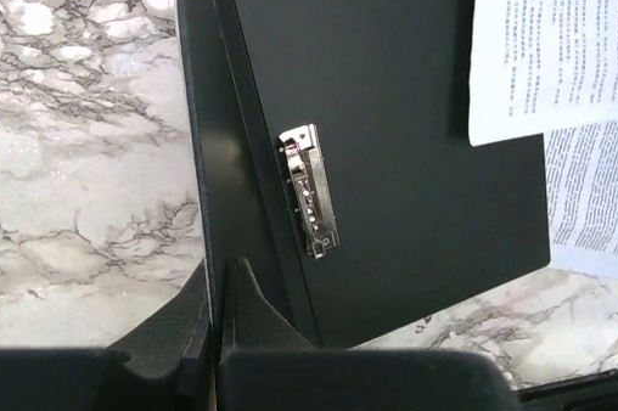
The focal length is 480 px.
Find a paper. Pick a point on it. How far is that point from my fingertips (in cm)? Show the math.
Where the fingertips would meet: at (226, 267), depth ≈ 14.9 cm
Paper: at (589, 161), depth ≈ 43.4 cm
Forward = object depth - fingertip depth = 43.4 - 14.9 = 28.5 cm
Right of the fingertips ≈ 32.0 cm
Down from the fingertips ≈ -6.1 cm
Straight-line distance = sqrt(forward^2 + right^2 + down^2) = sqrt(28.5^2 + 32.0^2 + (-6.1)^2) = 43.3 cm
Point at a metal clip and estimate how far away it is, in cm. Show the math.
Position in the image: (299, 140)
Edge pixels: (295, 128), (324, 254)
Span in the image = sqrt((324 - 295)^2 + (254 - 128)^2) = 129 px
Actual span ≈ 9.7 cm
Depth = focal length * actual span / span in the image = 480 * 9.7 / 129 = 36.1 cm
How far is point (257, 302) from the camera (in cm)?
10.3
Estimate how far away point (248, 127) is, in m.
0.334
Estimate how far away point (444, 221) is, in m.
0.394
